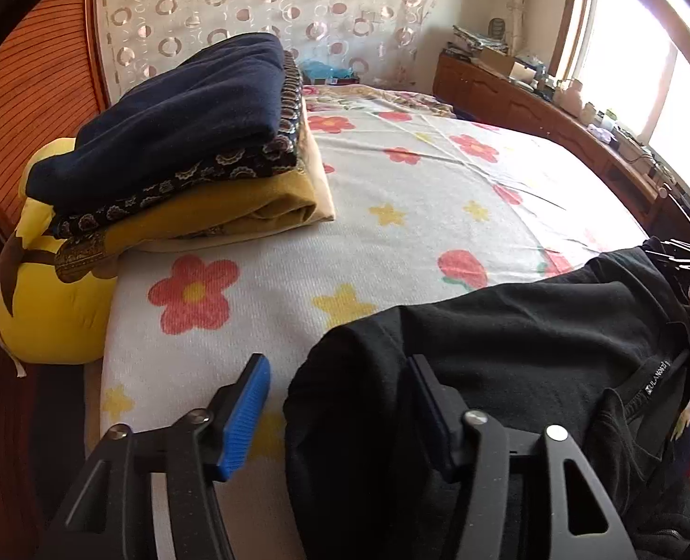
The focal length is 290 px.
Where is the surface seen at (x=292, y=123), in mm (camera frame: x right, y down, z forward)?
(-27, -85, 139)

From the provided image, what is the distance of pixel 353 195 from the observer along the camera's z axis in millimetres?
195

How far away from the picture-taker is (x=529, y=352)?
0.120 metres

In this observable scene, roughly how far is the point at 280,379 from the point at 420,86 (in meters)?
2.347

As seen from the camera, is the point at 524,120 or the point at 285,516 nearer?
the point at 285,516

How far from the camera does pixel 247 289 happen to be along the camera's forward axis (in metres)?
0.144

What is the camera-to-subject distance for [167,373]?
0.112m

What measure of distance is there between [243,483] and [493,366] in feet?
0.388

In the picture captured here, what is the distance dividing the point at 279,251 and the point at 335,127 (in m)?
0.176

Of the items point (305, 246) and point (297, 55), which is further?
point (297, 55)

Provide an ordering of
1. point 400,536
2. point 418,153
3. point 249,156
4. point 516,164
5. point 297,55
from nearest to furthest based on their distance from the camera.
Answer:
point 400,536
point 249,156
point 418,153
point 516,164
point 297,55

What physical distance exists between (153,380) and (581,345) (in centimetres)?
22.5

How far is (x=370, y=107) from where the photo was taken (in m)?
0.999

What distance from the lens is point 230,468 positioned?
0.060 meters

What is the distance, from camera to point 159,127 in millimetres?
105

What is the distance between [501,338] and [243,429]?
0.383ft

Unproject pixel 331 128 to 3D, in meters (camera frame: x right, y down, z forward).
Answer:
(-0.012, -0.152, 0.263)

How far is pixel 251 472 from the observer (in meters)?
0.092

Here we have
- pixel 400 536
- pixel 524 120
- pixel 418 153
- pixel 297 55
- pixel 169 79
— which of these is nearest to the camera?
pixel 400 536

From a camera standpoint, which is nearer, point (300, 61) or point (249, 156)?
point (249, 156)

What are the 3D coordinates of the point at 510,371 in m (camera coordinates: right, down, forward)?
(0.077, 0.042, 0.114)

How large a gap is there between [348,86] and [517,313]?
1.335 meters

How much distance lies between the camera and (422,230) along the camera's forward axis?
0.586 ft
